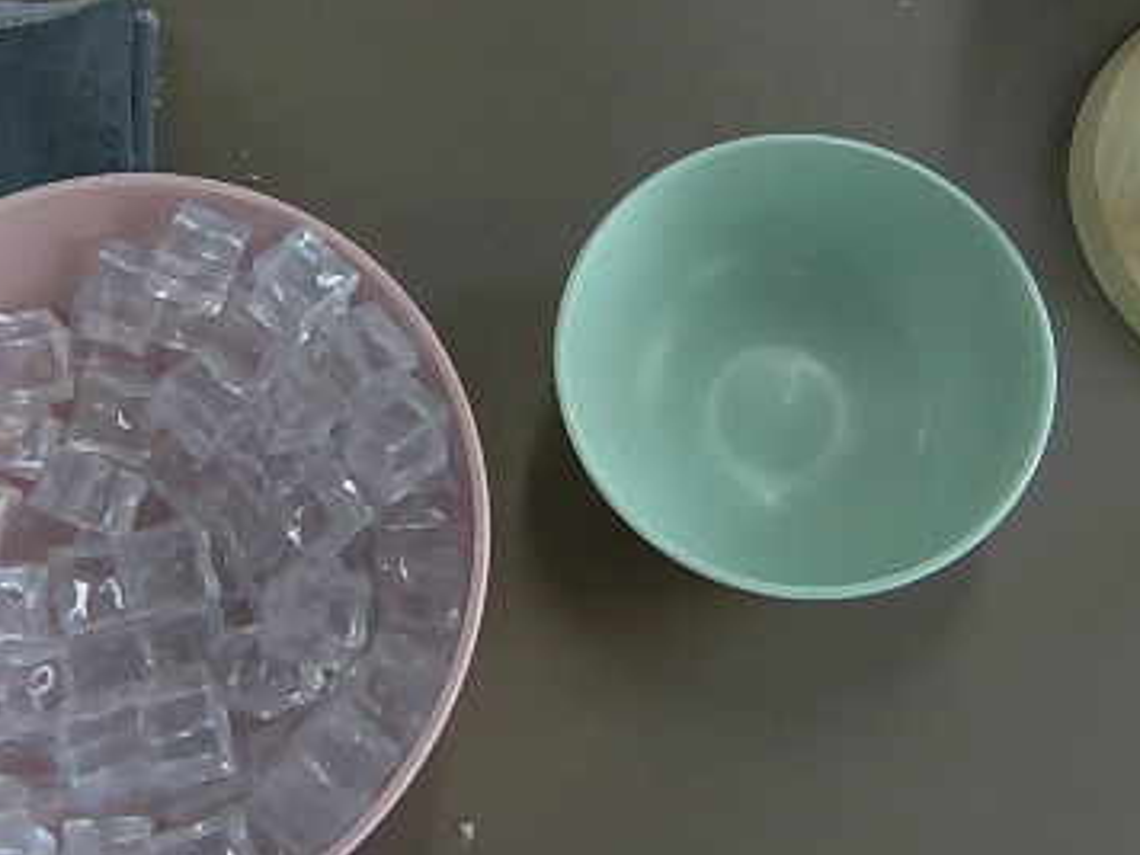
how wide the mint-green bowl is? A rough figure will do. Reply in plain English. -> About 13 cm, judging by the image.
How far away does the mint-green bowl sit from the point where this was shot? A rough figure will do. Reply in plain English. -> Maybe 45 cm.
